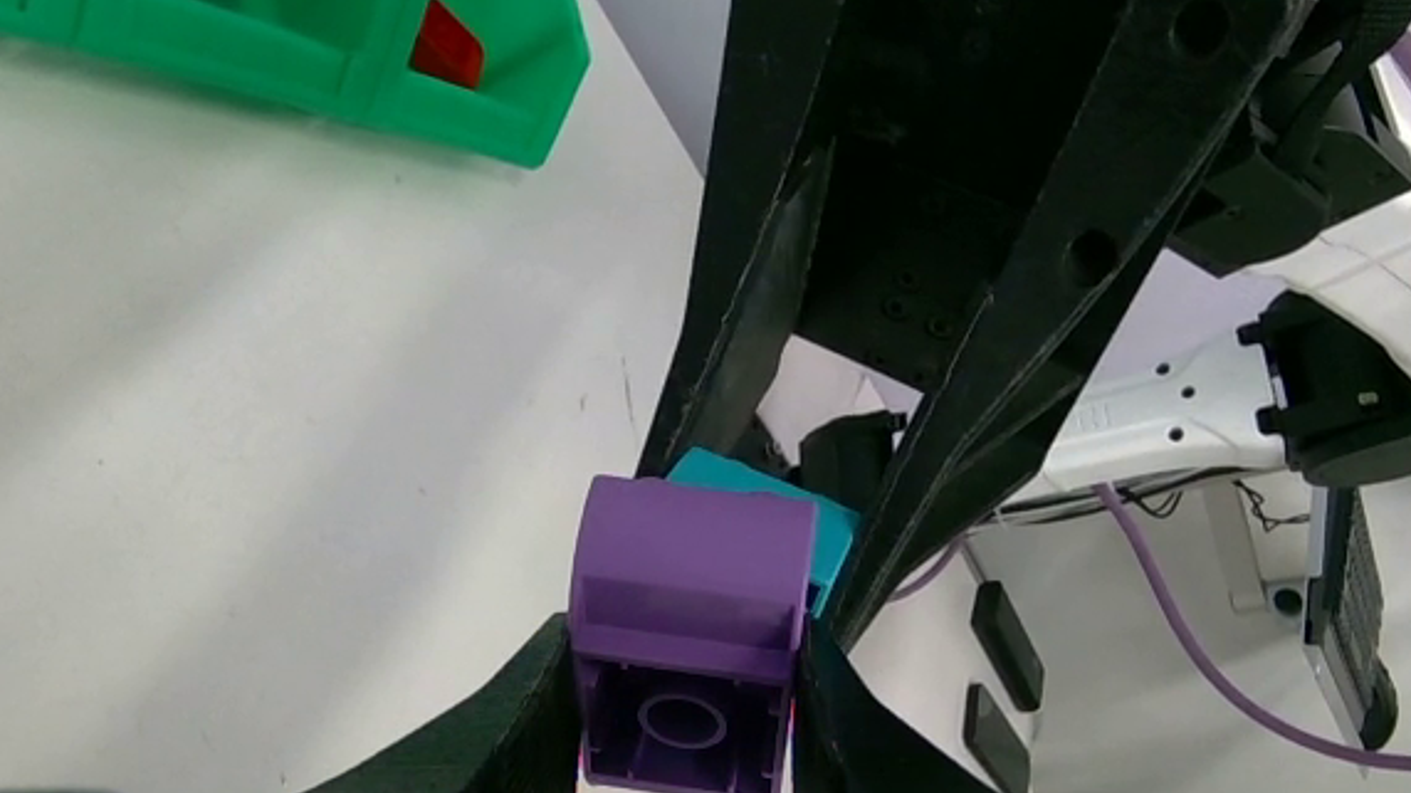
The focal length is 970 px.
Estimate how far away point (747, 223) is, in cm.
15.7
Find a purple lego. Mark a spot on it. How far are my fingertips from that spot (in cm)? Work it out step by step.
Where the fingertips would meet: pixel (689, 633), depth ≈ 14.9 cm
Purple lego: pixel (690, 574), depth ≈ 12.6 cm
Forward = object depth - fingertip depth = 12.6 - 14.9 = -2.3 cm
Right of the fingertips ≈ 0.1 cm
Down from the fingertips ≈ -1.0 cm
Distance = sqrt(forward^2 + right^2 + down^2) = sqrt((-2.3)^2 + 0.1^2 + (-1.0)^2) = 2.5 cm
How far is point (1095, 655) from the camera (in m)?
1.101
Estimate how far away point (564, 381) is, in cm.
56.4
